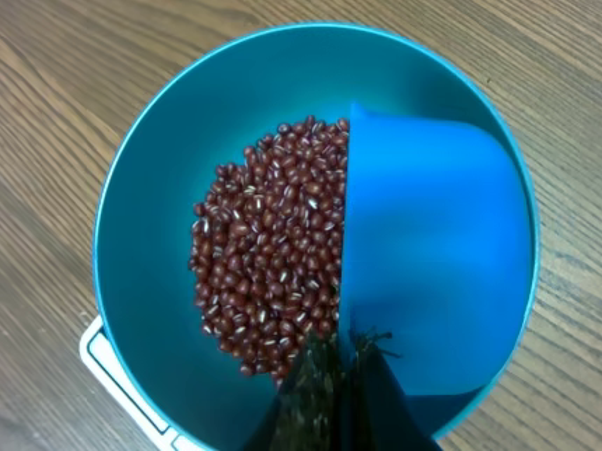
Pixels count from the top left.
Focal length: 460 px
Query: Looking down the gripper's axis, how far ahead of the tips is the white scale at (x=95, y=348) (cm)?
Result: 12.5
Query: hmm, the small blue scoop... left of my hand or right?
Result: right
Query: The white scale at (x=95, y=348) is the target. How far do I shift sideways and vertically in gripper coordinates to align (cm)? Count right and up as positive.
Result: -14.7, -11.5
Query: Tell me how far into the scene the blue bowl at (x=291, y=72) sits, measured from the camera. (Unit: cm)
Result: 20.6
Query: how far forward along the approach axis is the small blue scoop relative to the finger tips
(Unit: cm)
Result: 1.7
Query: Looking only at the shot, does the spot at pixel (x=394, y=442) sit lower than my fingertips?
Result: yes
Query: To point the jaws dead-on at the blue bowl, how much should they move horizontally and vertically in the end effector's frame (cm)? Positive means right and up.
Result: -2.8, +3.7
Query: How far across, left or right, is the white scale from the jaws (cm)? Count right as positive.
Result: -14.7
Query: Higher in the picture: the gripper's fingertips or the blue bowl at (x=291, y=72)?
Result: the blue bowl at (x=291, y=72)
